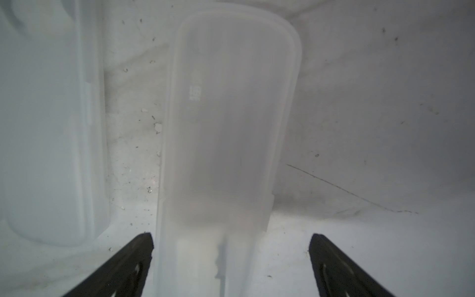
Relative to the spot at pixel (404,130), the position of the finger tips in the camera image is lower.
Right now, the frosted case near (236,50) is 11 cm from the gripper tips.
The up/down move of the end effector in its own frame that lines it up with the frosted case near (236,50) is 9 cm up.
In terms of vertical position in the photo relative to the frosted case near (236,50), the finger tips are further down.
